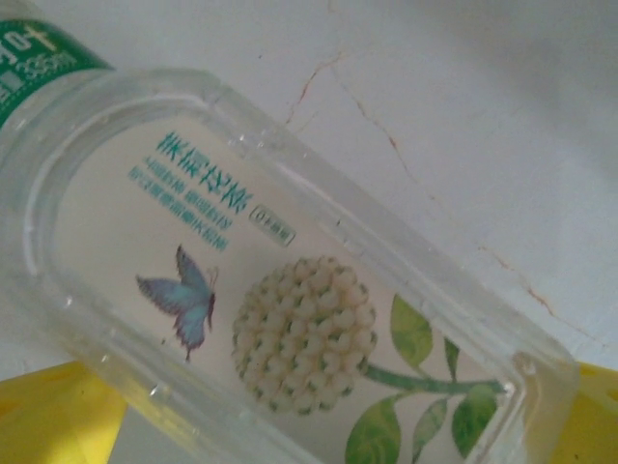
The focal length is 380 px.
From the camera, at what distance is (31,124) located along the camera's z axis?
0.321ft

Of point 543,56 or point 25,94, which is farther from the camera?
point 543,56

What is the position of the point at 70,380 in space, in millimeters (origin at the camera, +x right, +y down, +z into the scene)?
(-50, 31, 78)

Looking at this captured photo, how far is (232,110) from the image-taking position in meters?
0.119

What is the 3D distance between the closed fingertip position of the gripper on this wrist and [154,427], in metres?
0.055

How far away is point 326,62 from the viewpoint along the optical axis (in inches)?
5.02

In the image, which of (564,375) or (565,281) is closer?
(564,375)

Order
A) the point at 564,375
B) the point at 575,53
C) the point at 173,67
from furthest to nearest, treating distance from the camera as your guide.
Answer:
1. the point at 575,53
2. the point at 173,67
3. the point at 564,375

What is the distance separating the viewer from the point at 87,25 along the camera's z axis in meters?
0.117

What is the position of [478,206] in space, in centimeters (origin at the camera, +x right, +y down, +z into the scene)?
(5.9, -0.9, 13.2)

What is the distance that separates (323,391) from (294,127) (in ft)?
0.264

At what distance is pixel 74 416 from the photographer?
0.075 metres

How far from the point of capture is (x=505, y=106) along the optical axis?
0.136 metres

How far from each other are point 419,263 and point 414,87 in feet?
0.200

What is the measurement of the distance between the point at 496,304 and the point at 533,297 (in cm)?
1.6

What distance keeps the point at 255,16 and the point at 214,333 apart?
101 millimetres

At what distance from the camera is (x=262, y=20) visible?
12.5 centimetres

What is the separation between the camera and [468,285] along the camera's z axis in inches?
4.95

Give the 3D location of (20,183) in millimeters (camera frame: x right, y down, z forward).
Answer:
(-76, -13, 99)

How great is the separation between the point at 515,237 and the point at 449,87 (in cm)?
5.8

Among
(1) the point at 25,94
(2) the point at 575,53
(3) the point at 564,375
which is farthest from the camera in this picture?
(2) the point at 575,53

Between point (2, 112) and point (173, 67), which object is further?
point (173, 67)

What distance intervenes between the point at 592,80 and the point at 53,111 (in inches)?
7.15

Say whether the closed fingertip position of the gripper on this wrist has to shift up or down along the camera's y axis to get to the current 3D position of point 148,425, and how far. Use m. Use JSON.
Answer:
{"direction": "down", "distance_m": 0.022}

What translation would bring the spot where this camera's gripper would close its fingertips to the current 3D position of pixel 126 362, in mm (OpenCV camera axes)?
(-48, -2, 2)

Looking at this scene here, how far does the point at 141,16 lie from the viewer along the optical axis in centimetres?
12.0

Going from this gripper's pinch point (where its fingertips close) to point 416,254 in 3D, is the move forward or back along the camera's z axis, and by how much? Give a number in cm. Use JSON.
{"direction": "forward", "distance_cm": 2.9}
